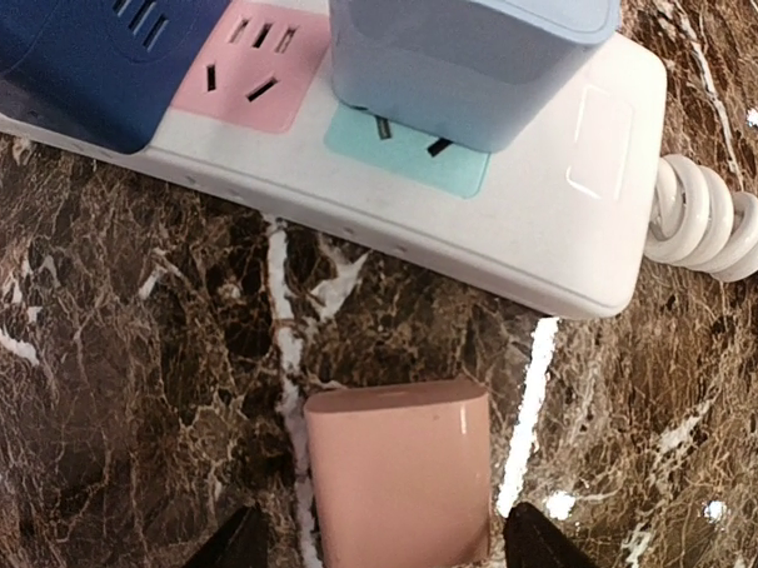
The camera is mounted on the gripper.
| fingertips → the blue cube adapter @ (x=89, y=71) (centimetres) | 11.4 |
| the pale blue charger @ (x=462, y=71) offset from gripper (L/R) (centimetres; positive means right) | 1.0 |
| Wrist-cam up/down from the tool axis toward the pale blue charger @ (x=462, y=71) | up |
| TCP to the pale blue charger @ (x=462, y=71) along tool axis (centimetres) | 0.5 |
